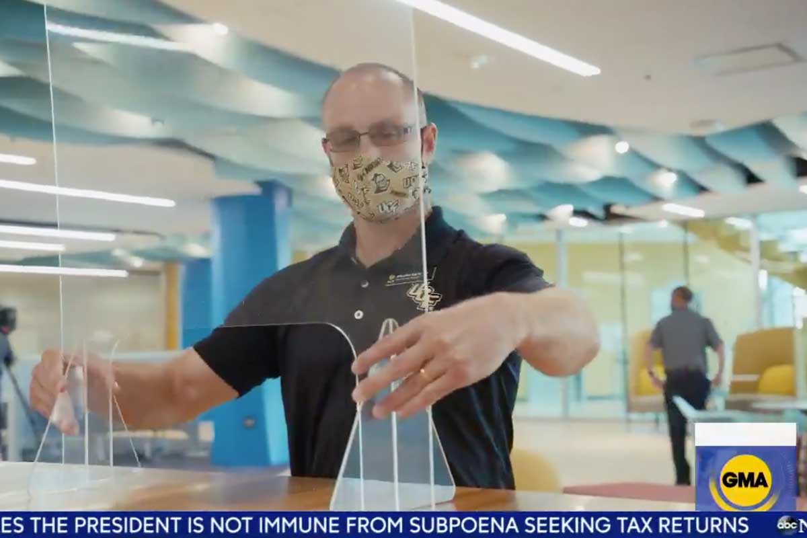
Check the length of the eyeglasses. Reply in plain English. It comes to about 0.4 feet.
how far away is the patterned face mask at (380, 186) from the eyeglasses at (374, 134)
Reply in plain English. Best guess: 0.2 feet.
